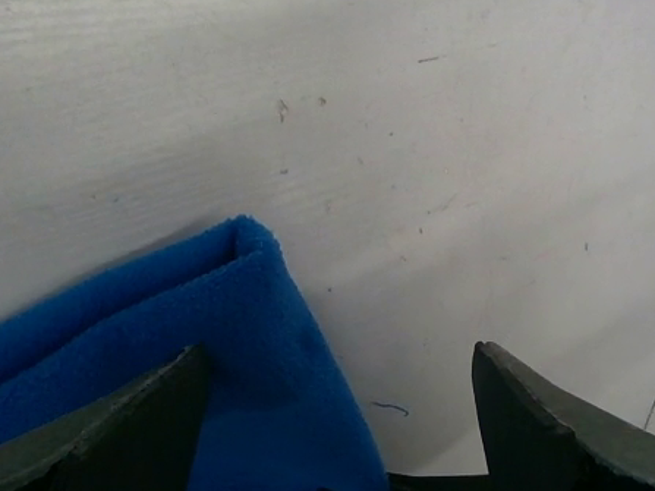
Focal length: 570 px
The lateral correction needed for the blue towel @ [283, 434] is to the left.
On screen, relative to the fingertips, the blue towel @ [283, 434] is lower.
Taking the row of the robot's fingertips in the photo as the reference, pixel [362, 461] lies below it.
